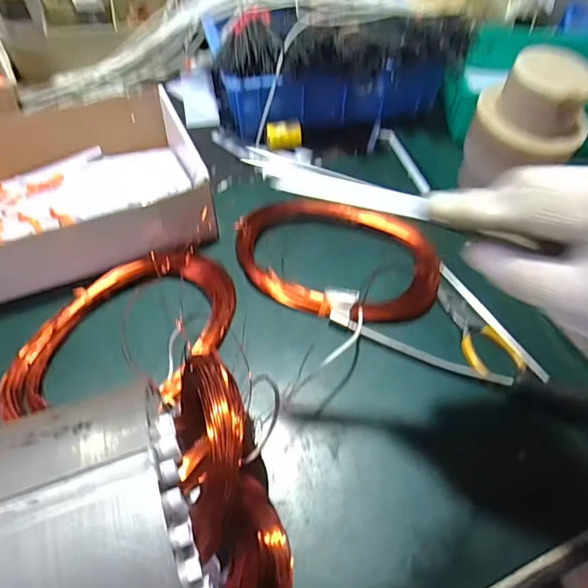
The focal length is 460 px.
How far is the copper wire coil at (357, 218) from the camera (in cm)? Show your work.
Edges: (234, 244), (441, 277)
Physical span ≈ 21.6 cm
Apparent span = √((441 − 234)² + (277 − 244)²) = 210 px
Distance from the camera = focal length × physical span / apparent span = 460 × 21.6 / 210 = 47.3 cm
